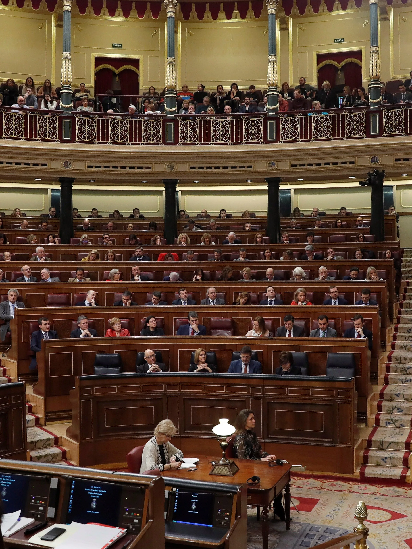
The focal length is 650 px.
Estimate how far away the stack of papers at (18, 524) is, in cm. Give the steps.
Edge pixels: (3, 536), (33, 518)
True size: about 12.5 cm
Size in the image = sqrt((33 - 3)^2 + (536 - 518)^2) = 35 px
Depth = focal length * true size / size in the image = 650 * 12.5 / 35 = 232.1 cm
